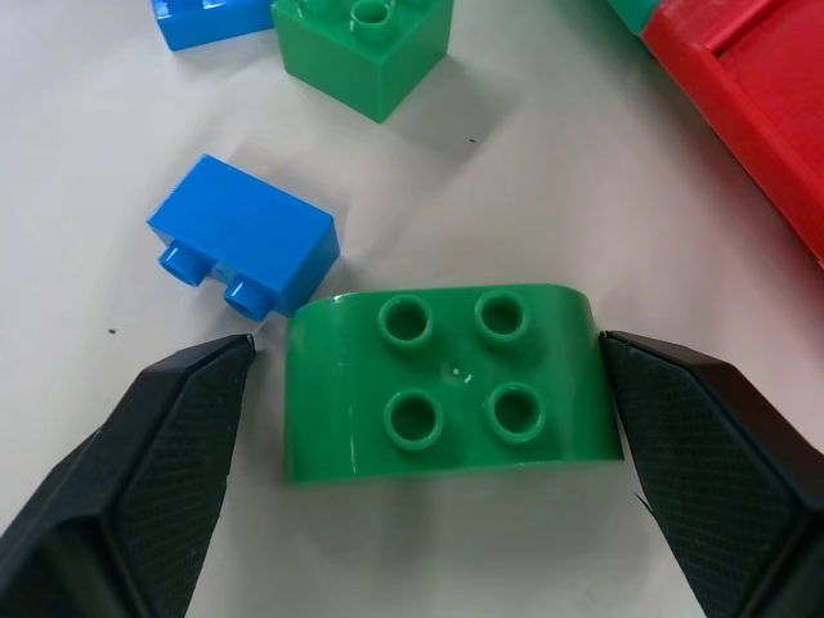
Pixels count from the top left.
What's the span of the small blue block located at column 245, row 250 along its longest direction? Use a full sentence. Answer: The actual length of the small blue block located at column 245, row 250 is close to 0.034 metres.
Judging by the image, how wide do you think the small blue block located at column 245, row 250 is? Use a full sentence. Answer: Measured across, the small blue block located at column 245, row 250 comes to 0.022 metres.
Checking: how far is the small blue block located at column 245, row 250 from my camera right now? Use a full sentence. Answer: The camera depth at the small blue block located at column 245, row 250 is 0.096 metres.
What's the z-distance of the rounded green block located at column 447, row 381 from the camera? Use a full sentence. Answer: The rounded green block located at column 447, row 381 has a depth from the camera of 0.083 metres.
